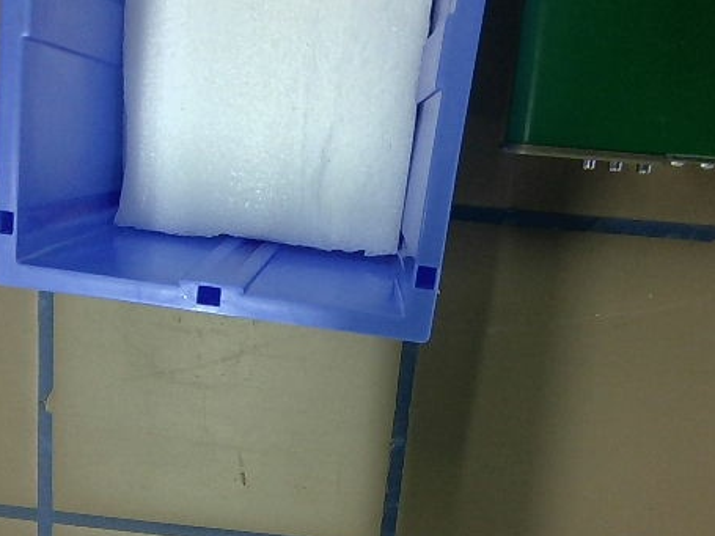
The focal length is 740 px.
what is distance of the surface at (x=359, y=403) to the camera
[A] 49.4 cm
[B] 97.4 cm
[A]

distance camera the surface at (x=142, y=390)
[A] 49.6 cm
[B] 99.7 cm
[A]

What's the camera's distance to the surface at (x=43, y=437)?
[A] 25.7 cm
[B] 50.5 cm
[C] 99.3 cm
[B]

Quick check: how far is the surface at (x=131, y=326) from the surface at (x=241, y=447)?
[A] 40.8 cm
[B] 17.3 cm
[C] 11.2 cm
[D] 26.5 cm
[C]

